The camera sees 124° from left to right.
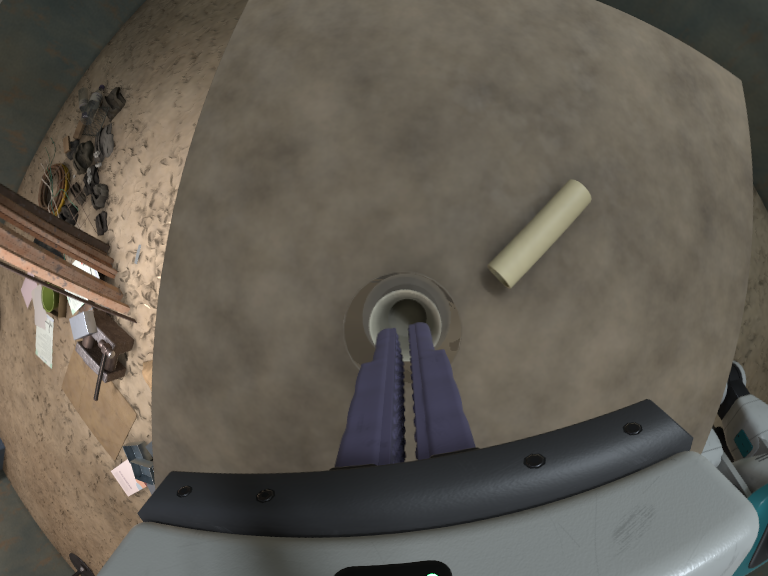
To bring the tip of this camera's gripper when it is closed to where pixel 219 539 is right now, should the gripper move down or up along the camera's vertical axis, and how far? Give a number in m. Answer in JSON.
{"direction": "down", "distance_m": 0.017}

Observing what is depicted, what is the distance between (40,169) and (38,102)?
0.40 meters

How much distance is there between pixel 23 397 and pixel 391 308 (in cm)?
271.0

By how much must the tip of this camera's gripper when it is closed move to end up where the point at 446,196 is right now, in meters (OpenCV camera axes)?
(0.044, -0.117, 0.109)

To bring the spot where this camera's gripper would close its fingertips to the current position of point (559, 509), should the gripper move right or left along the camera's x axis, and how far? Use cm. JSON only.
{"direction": "right", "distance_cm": 1.7}

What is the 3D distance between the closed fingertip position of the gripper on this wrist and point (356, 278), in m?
0.13

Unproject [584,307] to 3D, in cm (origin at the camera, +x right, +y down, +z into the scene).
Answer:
(19.3, 1.9, 30.4)

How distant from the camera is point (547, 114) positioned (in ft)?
0.99

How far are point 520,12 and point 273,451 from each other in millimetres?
562

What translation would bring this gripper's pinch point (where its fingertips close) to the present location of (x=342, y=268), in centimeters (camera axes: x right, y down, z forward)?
(-5.1, -5.1, 12.1)

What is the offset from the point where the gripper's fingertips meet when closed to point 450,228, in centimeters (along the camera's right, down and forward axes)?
(4.8, -8.7, 11.0)

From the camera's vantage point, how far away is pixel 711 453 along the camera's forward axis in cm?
41.6

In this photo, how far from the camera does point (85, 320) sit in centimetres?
105.7

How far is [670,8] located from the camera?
2.334 ft

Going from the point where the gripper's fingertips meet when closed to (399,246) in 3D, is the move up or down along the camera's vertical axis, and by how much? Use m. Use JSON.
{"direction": "up", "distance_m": 0.071}

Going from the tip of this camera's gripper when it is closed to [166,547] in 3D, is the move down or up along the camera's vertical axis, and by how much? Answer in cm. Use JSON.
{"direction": "down", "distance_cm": 2.0}

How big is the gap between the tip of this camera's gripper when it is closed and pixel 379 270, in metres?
0.13

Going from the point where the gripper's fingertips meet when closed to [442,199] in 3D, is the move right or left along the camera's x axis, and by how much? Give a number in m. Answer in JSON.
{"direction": "right", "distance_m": 0.041}

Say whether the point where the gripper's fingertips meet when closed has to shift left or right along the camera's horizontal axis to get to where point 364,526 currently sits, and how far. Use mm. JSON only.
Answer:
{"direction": "left", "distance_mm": 16}

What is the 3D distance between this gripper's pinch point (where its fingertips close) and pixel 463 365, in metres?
0.13
